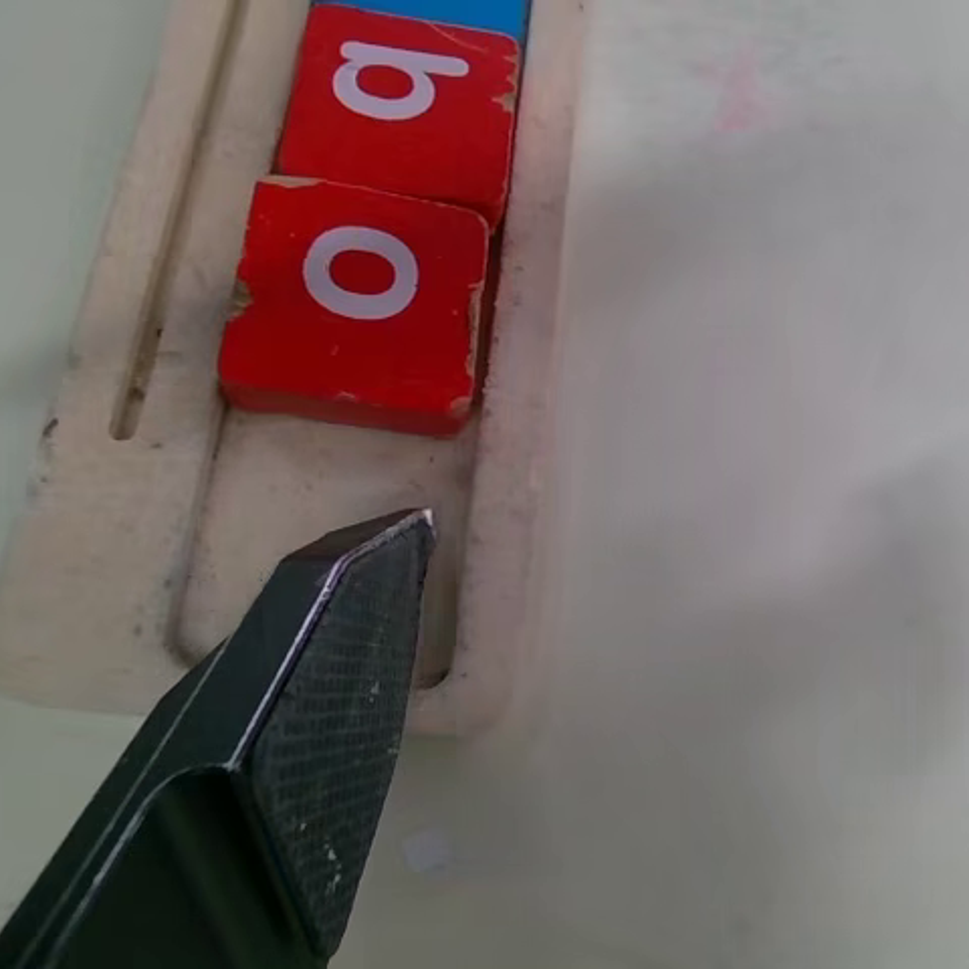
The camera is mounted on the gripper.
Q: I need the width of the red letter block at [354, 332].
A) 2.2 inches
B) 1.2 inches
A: B)
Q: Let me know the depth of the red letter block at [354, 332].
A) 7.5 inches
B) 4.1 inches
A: B)
